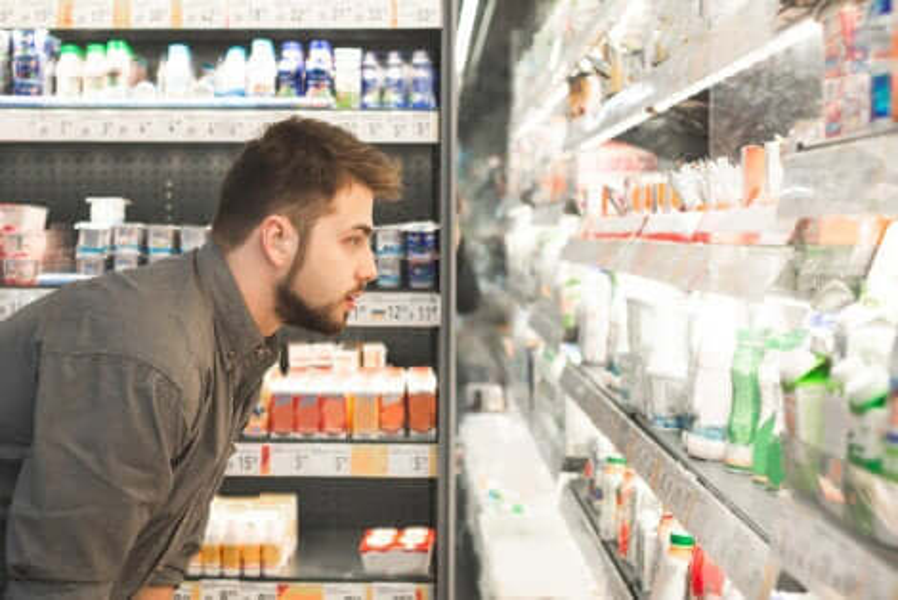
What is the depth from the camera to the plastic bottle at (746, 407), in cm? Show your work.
Opposite edges: (751, 329), (740, 469)
Actual span across the line of sight ~ 26.0 cm
Span in pixels = sqrt((751 - 740)**2 + (469 - 329)**2) = 140 px
Focal length ~ 880 px
Depth = focal length * actual span / span in pixels = 880 * 26.0 / 140 = 163.4 cm
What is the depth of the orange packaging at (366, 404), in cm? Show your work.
Opposite edges: (364, 372), (365, 437)
Actual span across the line of sight ~ 20.0 cm
Span in pixels = sqrt((365 - 364)**2 + (437 - 372)**2) = 65 px
Depth = focal length * actual span / span in pixels = 880 * 20.0 / 65 = 270.8 cm
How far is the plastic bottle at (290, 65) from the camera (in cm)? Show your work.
Opposite edges: (291, 40), (290, 97)
Actual span across the line of sight ~ 17.7 cm
Span in pixels = sqrt((291 - 290)**2 + (97 - 40)**2) = 57 px
Depth = focal length * actual span / span in pixels = 880 * 17.7 / 57 = 273.3 cm
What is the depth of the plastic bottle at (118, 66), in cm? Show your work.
Opposite edges: (119, 39), (119, 93)
Actual span across the line of sight ~ 17.4 cm
Span in pixels = 93 - 39 = 54 px
Depth = focal length * actual span / span in pixels = 880 * 17.4 / 54 = 283.6 cm
